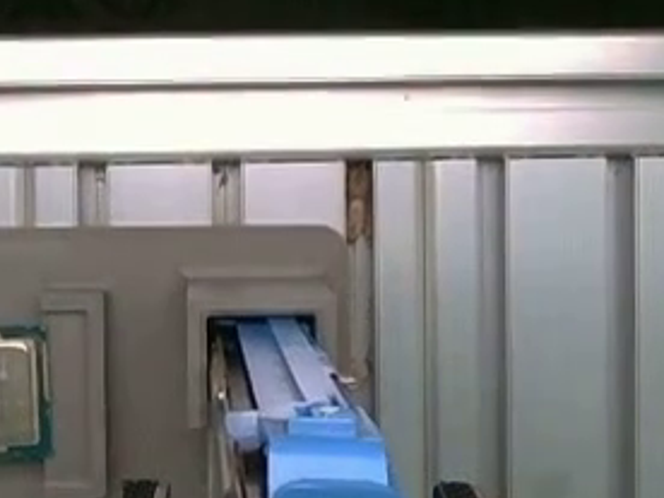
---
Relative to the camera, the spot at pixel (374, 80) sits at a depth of 28.5 centimetres.
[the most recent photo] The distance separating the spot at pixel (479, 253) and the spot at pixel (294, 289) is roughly 6.4 centimetres.
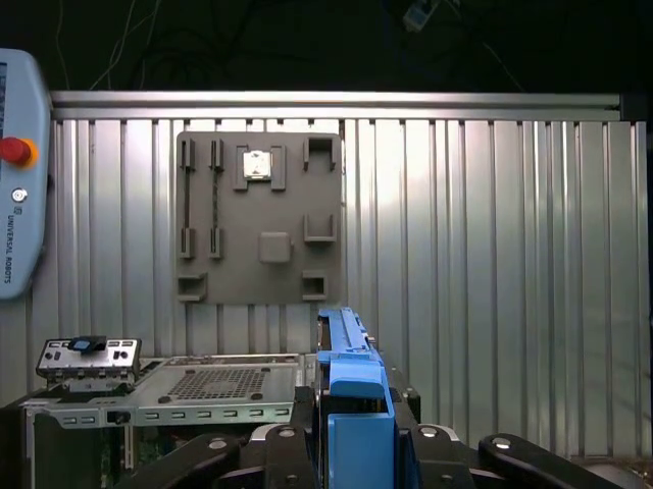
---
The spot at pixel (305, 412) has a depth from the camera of 12.6 centimetres.
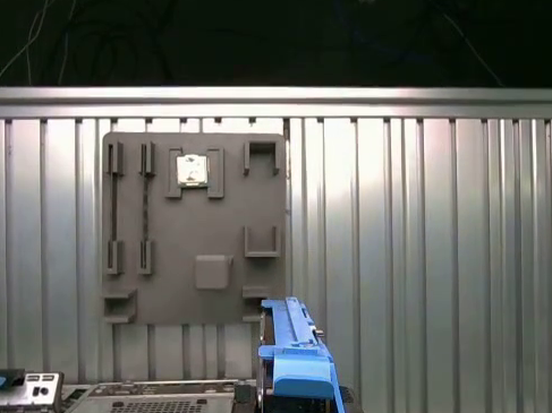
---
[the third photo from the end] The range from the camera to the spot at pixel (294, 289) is 26.3 centimetres.
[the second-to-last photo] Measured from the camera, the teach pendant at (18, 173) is 46.8 centimetres away.
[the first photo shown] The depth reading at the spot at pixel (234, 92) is 28.1 centimetres.
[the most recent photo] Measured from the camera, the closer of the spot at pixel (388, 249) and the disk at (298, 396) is the disk at (298, 396).
